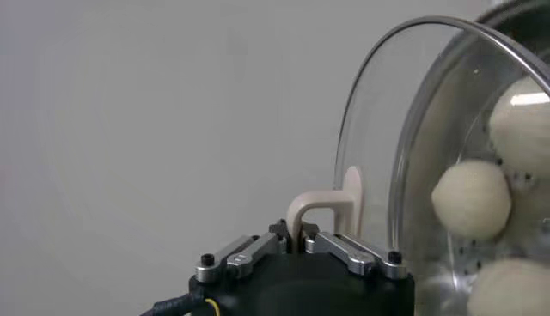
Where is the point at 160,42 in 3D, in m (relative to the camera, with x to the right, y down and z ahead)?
(-0.212, -0.213, 0.506)

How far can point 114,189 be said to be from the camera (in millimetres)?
547

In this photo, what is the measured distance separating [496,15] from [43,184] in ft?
2.423

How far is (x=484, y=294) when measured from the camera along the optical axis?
21.5 centimetres

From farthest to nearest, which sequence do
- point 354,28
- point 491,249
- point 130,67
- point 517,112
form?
point 130,67 > point 354,28 > point 491,249 > point 517,112

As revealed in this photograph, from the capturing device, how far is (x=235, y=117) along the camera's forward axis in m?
0.511

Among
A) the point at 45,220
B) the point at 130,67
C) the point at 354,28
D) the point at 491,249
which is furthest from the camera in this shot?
the point at 45,220

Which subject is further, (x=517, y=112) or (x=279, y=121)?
(x=279, y=121)

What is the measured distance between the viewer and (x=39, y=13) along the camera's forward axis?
20.05 inches

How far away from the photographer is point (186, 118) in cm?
51.9

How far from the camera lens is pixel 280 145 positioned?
51.1cm

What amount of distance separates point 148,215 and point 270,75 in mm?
354

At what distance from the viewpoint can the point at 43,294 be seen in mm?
581

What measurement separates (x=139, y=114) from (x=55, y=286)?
1.328 feet

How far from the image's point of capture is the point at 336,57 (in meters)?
0.487

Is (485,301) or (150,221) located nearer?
(485,301)

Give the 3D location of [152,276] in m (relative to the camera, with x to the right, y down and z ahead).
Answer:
(-0.250, 0.230, 0.560)

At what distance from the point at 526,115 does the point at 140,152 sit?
55.2 centimetres

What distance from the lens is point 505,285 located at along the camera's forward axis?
204 millimetres

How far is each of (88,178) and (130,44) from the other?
0.269 metres

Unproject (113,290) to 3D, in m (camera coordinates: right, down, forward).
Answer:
(-0.336, 0.265, 0.570)

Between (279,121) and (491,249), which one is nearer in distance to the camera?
(491,249)

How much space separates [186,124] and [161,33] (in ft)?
0.546
